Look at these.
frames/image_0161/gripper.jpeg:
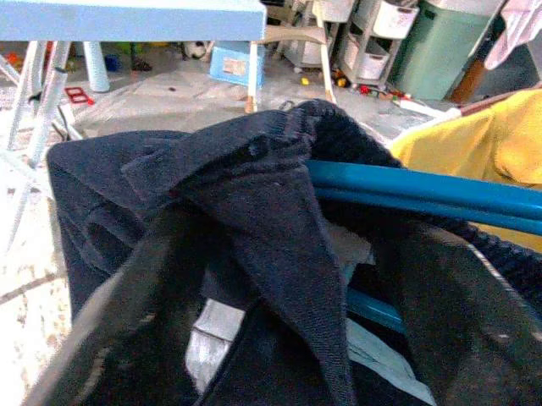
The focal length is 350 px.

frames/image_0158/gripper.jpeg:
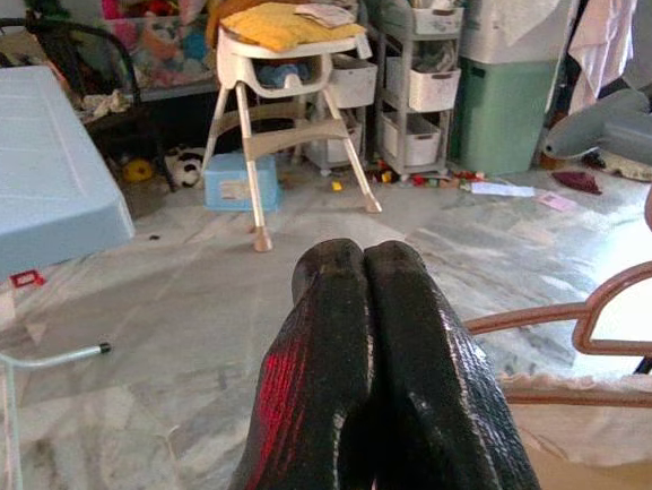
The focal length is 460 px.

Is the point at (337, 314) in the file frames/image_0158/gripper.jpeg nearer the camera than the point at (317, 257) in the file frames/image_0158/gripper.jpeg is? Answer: yes
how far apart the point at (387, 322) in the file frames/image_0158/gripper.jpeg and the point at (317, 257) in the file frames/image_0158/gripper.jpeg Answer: A string stretched from the point at (387, 322) in the file frames/image_0158/gripper.jpeg to the point at (317, 257) in the file frames/image_0158/gripper.jpeg would measure 24 mm.
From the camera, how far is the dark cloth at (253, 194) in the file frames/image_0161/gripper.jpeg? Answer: The estimated depth of the dark cloth at (253, 194) in the file frames/image_0161/gripper.jpeg from the camera is 74 mm.
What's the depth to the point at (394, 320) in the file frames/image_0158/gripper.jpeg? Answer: The point at (394, 320) in the file frames/image_0158/gripper.jpeg appears at a camera distance of 68 mm.
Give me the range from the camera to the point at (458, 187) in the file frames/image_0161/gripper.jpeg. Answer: From the lens, the point at (458, 187) in the file frames/image_0161/gripper.jpeg is about 75 mm away.
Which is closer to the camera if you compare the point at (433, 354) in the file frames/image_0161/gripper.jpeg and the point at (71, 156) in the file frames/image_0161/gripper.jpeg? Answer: Of the point at (433, 354) in the file frames/image_0161/gripper.jpeg and the point at (71, 156) in the file frames/image_0161/gripper.jpeg, the lower depth value goes to the point at (433, 354) in the file frames/image_0161/gripper.jpeg.
